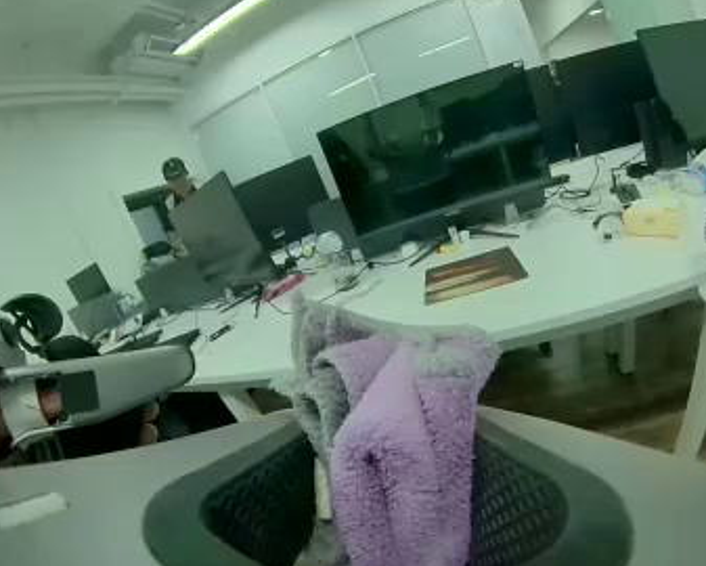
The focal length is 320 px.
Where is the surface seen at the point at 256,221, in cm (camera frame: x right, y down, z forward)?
(-47.7, -29.7, 151.9)

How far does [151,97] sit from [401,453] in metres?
4.814

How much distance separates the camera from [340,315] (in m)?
0.111

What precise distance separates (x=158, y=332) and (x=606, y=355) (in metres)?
2.026

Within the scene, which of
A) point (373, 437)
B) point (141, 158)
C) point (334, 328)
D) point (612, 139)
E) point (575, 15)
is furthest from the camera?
point (141, 158)

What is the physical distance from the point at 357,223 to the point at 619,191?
76.9 centimetres

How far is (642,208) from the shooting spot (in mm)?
515

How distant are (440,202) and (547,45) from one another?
3331mm

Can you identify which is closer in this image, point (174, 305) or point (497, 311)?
point (497, 311)

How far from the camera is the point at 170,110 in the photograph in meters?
3.837

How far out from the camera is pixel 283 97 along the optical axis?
338.8 cm

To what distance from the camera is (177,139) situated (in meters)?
3.902

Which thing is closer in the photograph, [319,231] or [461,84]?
[461,84]

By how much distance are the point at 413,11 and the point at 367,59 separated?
29.21 inches

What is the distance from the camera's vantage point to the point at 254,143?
3.733 metres

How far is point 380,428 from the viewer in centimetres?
7.7

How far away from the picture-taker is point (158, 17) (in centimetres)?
250.3

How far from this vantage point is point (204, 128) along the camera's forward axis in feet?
12.515

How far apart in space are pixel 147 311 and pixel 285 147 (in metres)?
2.657

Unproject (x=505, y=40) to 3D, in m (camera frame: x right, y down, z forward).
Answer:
(1.584, -2.543, 2.537)

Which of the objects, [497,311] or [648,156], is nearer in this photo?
[497,311]

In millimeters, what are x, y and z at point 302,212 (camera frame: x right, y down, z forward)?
(-264, -360, 1613)

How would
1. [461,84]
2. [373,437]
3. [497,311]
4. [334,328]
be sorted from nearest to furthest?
1. [373,437]
2. [334,328]
3. [497,311]
4. [461,84]
